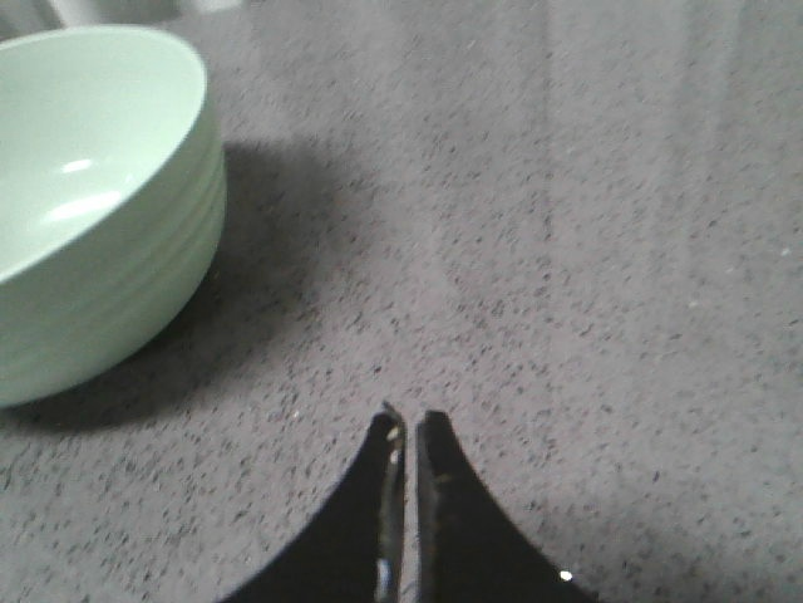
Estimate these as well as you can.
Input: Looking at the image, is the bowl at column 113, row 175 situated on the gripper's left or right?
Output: Left.
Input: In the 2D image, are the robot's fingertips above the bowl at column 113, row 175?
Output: No.
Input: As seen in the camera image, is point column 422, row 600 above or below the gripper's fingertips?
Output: Below.
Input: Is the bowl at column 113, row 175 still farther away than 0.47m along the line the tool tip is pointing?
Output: No.
